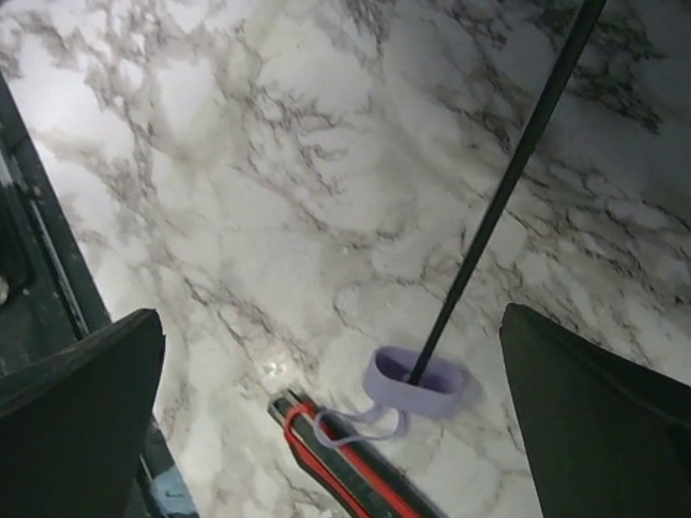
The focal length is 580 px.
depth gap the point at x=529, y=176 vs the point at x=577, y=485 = 27.3 centimetres
